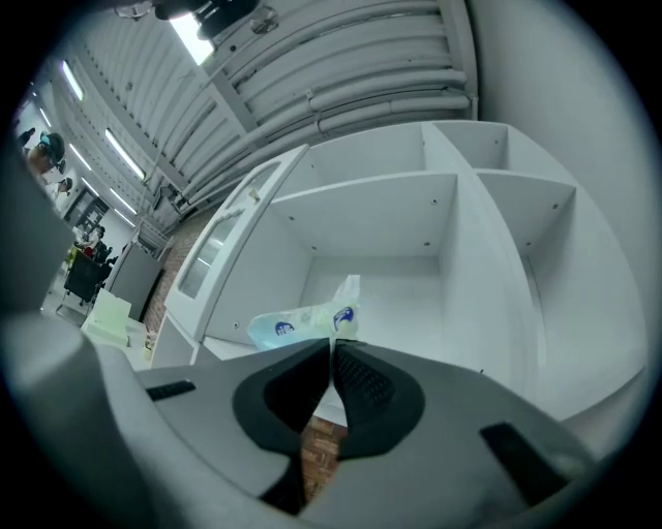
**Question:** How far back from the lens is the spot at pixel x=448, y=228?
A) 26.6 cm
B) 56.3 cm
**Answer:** A

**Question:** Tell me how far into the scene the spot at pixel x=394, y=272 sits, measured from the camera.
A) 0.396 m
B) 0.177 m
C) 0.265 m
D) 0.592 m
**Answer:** A

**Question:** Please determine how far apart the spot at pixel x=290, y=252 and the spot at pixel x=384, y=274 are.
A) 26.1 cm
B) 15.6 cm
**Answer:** A

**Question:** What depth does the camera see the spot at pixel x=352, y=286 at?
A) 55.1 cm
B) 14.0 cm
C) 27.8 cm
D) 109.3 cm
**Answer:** B

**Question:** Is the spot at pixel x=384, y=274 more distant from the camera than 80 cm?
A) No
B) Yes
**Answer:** A

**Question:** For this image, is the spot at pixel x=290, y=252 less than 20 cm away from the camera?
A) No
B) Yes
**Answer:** A

